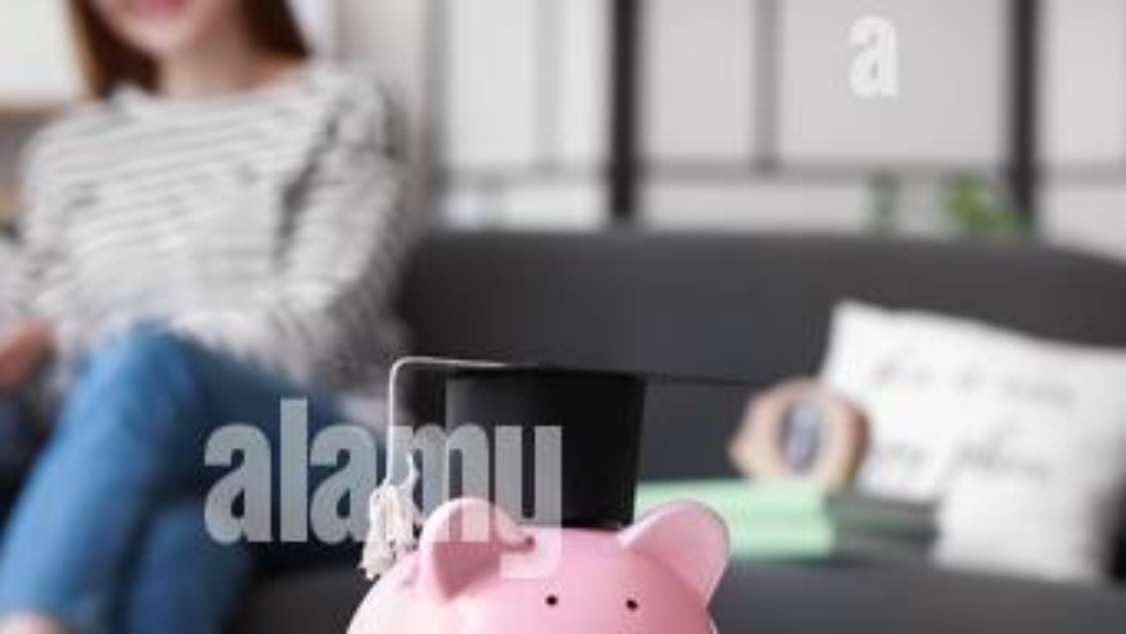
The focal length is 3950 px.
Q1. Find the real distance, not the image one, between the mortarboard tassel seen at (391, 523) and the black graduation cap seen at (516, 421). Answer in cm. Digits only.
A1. 7.3

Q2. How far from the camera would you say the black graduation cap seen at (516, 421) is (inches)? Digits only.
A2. 50.8

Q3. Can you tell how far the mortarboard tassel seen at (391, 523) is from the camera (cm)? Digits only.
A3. 134.1

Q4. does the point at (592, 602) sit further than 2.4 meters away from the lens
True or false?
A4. false

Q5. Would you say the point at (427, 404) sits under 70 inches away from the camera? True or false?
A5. true

